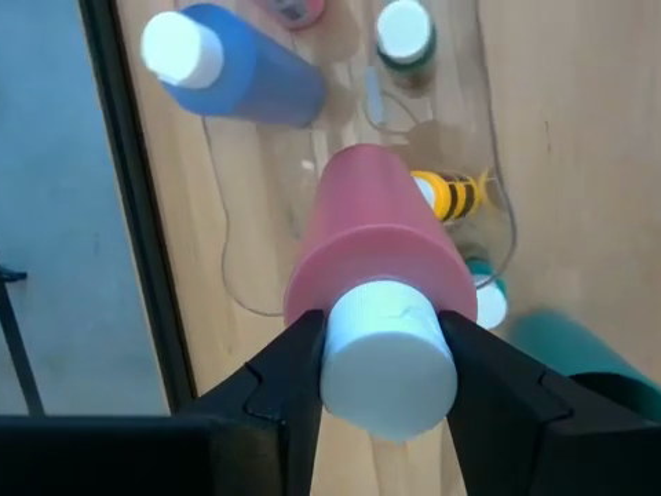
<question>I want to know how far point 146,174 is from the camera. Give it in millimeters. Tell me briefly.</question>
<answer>Approximately 378 mm.</answer>
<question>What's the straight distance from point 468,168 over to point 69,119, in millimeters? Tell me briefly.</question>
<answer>Somewhere around 1359 mm.</answer>
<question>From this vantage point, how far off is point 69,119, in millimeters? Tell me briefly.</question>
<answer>Looks like 1318 mm.</answer>
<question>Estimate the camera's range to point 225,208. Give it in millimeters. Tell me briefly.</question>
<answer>Roughly 373 mm from the viewpoint.</answer>
